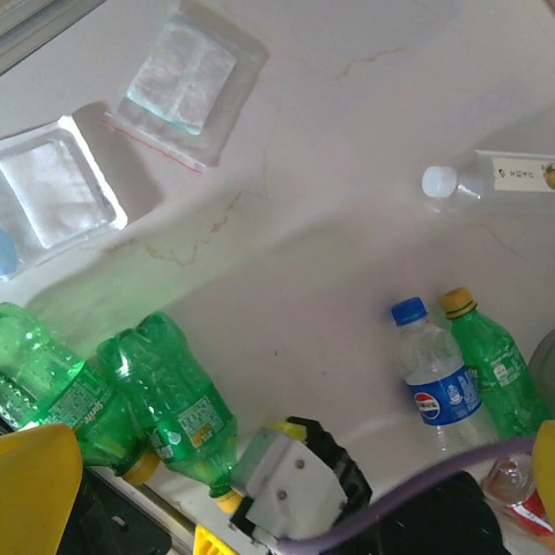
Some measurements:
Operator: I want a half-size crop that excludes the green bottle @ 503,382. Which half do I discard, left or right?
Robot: right
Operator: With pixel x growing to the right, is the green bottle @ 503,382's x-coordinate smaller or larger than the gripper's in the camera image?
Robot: larger
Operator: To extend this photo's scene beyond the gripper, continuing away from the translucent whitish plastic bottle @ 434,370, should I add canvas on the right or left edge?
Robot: left
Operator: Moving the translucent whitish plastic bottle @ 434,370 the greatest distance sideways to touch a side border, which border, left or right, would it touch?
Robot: left
